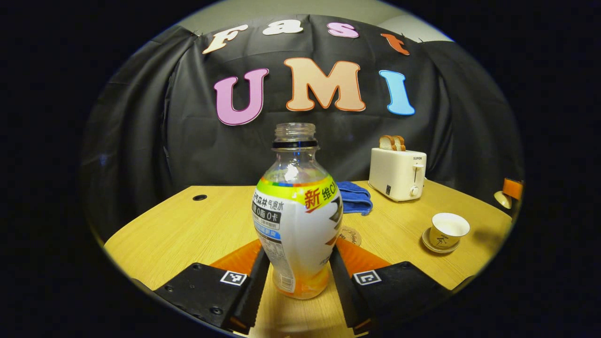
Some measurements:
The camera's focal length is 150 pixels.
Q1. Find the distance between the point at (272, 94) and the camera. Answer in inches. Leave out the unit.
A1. 20.5

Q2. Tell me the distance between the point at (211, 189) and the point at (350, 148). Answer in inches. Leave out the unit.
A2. 23.1

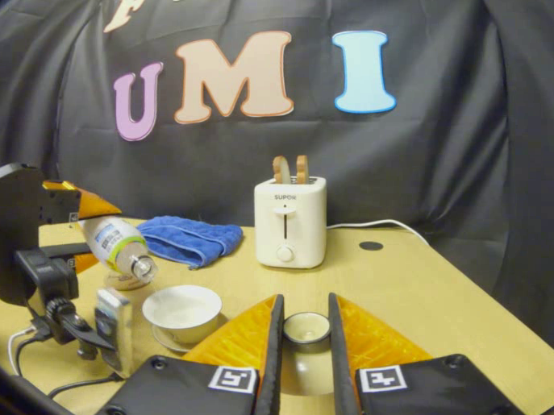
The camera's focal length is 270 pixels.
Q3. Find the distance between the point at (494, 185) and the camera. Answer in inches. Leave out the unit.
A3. 20.3

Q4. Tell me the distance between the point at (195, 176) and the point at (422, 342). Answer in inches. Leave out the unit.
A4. 31.1

